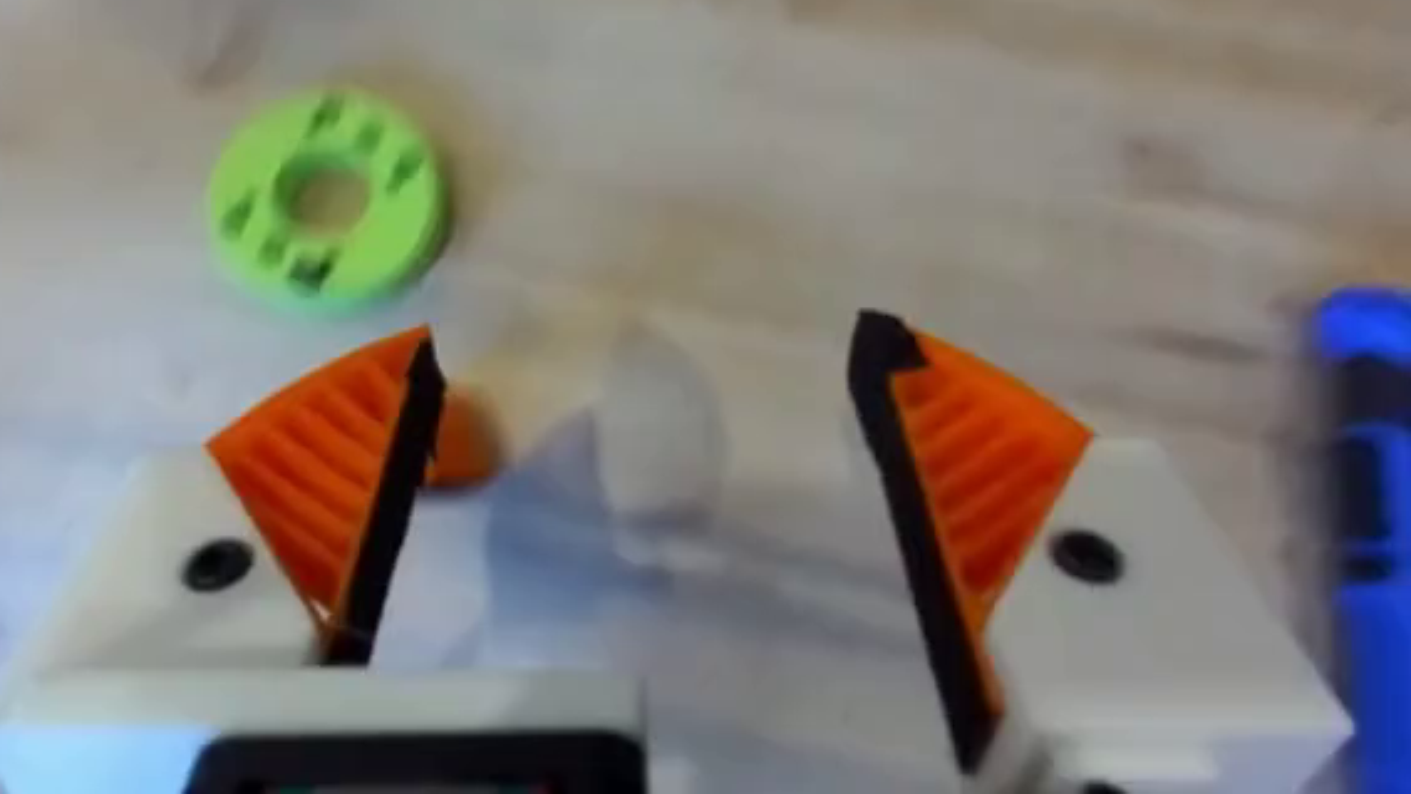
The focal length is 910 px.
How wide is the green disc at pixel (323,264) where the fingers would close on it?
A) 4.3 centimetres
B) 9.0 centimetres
B
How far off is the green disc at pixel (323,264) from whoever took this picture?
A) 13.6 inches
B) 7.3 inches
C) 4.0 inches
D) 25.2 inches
A
